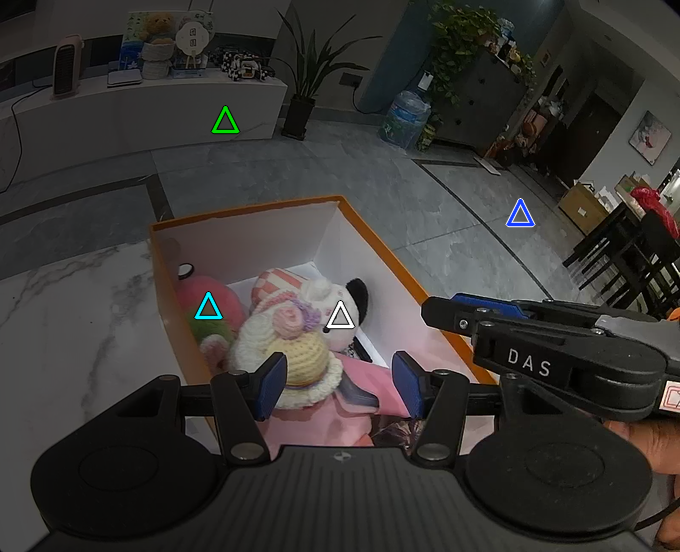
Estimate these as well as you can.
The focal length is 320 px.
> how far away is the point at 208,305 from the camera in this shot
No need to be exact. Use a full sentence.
In this image, the depth of the point at 208,305 is roughly 25 cm.
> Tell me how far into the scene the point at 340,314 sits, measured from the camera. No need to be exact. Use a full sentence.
The point at 340,314 has a depth from the camera of 30 cm.
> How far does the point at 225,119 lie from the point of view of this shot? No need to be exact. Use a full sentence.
Relative to the camera, the point at 225,119 sits at a depth of 121 cm.
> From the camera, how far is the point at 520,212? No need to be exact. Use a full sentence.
The distance from the camera to the point at 520,212 is 226 cm.
